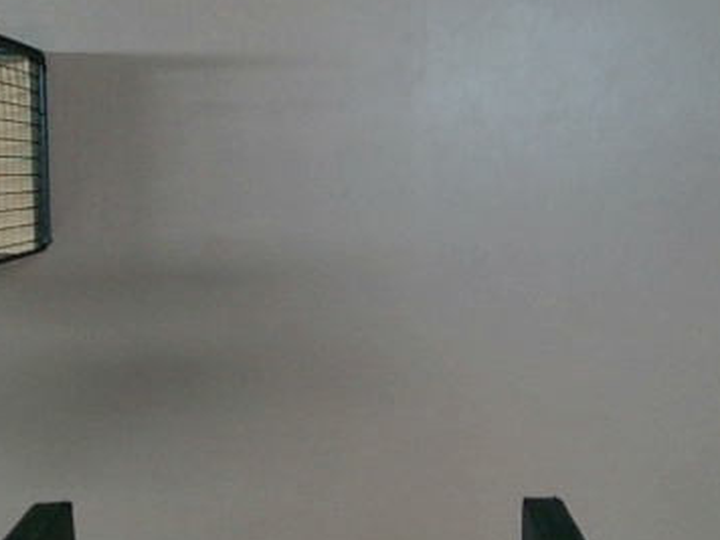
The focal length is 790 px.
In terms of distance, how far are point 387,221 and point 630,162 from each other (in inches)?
7.66

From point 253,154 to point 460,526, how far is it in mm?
346

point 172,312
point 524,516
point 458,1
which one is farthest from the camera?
point 172,312

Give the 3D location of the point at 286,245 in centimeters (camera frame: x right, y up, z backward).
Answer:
(-5.8, 2.0, -62.0)

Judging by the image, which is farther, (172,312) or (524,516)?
(172,312)

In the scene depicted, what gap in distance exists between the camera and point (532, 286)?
0.623 meters

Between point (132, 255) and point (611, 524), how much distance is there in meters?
0.447

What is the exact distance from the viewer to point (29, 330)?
24.87 inches

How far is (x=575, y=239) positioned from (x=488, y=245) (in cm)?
6.9

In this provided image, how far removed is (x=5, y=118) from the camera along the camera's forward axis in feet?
1.819

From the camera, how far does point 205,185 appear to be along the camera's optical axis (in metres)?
0.614

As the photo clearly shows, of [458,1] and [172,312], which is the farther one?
[172,312]

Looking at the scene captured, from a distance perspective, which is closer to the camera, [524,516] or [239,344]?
[524,516]

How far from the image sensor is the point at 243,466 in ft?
2.125

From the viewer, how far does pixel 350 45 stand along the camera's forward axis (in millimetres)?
597

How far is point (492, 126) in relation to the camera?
605 mm

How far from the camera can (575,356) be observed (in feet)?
2.072

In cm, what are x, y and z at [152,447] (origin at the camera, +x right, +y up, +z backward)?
(-17.0, -14.5, -64.6)

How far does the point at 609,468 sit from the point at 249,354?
0.306 m

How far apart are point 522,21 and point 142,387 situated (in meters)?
0.418

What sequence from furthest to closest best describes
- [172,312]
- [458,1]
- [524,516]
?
[172,312] → [458,1] → [524,516]

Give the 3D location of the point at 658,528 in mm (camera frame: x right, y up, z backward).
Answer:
(244, -212, -653)

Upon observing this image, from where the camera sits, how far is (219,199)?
2.019 feet
